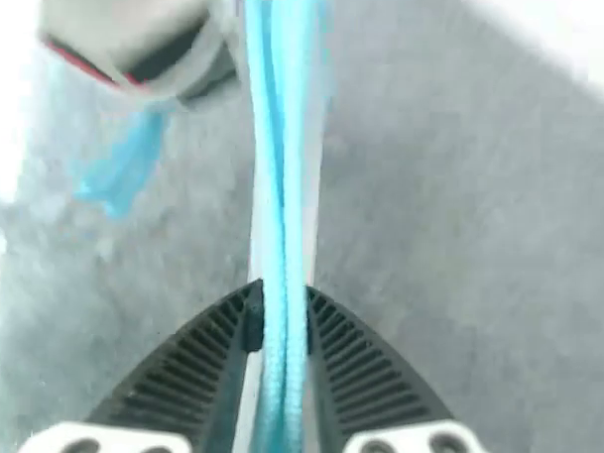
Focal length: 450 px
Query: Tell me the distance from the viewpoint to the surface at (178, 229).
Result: Close to 31.0 centimeters.
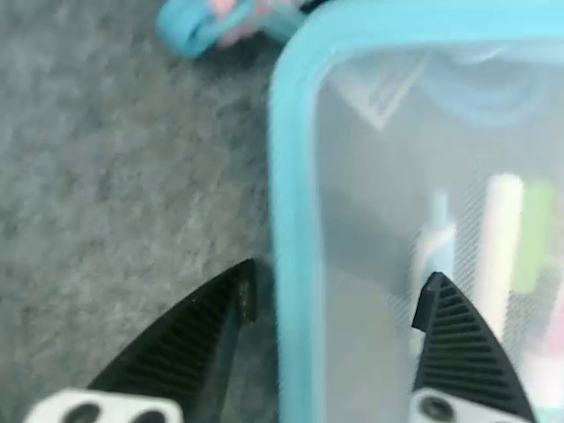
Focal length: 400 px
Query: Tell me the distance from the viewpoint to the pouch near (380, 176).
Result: Close to 12.8 centimeters.
